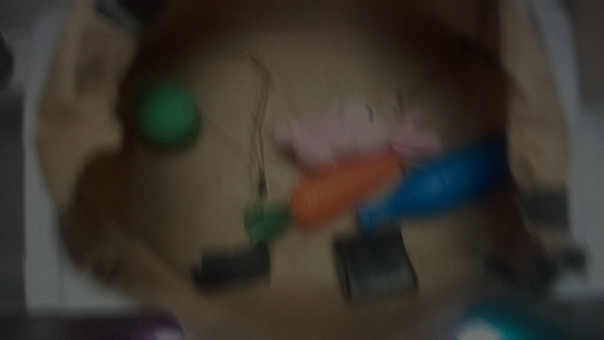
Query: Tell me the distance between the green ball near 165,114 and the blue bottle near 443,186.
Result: Straight line: 17.9 cm.
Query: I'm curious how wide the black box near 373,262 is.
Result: 4.7 cm, roughly.
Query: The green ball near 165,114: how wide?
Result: Best guess: 3.9 cm.
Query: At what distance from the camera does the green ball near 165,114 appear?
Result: Roughly 21.6 cm from the viewpoint.
